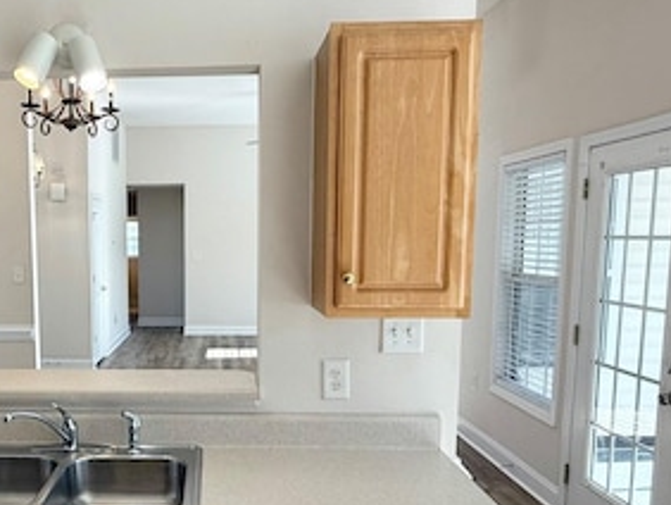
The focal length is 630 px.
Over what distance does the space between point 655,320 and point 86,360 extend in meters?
4.75

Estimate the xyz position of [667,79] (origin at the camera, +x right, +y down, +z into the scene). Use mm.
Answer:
(1329, -706, 3148)

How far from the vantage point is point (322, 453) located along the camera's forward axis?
6.41 feet

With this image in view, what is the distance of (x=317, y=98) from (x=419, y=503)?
3.81 ft

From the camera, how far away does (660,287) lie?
10.3ft

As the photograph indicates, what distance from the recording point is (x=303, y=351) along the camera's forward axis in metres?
2.00

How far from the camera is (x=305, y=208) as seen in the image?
1.99 meters

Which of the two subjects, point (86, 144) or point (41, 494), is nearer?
point (41, 494)

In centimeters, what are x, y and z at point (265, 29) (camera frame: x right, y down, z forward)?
(-23, -66, 196)

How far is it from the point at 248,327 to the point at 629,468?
6.02 m

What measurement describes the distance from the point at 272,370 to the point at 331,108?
81 cm

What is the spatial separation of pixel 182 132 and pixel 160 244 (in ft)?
7.10

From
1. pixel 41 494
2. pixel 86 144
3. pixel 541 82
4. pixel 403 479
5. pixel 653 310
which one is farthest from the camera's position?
pixel 86 144

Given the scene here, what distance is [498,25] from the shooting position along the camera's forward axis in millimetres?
4637

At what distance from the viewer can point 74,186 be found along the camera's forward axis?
227 inches

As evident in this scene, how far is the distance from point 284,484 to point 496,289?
3.24 meters

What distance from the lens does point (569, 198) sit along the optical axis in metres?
3.80

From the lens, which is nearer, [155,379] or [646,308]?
[155,379]

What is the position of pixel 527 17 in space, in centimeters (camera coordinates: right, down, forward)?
(106, -138, 429)

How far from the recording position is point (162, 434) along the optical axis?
6.24ft

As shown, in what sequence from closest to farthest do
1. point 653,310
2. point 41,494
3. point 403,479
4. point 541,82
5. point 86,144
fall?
point 41,494 < point 403,479 < point 653,310 < point 541,82 < point 86,144

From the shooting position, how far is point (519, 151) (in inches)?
172

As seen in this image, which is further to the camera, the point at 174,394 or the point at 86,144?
the point at 86,144
